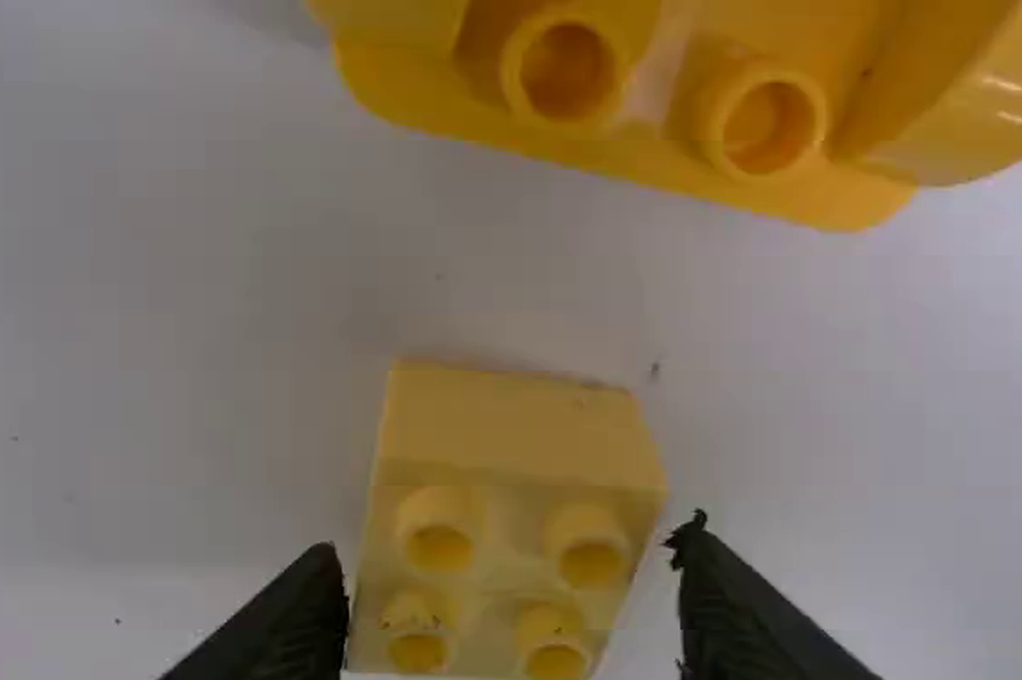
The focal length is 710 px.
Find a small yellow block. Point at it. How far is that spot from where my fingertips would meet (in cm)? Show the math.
Where the fingertips would meet: pixel (512, 574), depth ≈ 9.5 cm
Small yellow block: pixel (519, 492), depth ≈ 7.8 cm
Ahead = object depth - fingertip depth = 7.8 - 9.5 = -1.7 cm
Right of the fingertips ≈ 0.1 cm
Down from the fingertips ≈ -1.5 cm
Distance = √(ahead² + right² + down²) = √((-1.7)² + 0.1² + (-1.5)²) = 2.3 cm
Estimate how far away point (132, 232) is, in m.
0.081
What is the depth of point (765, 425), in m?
0.100
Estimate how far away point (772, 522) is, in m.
0.109
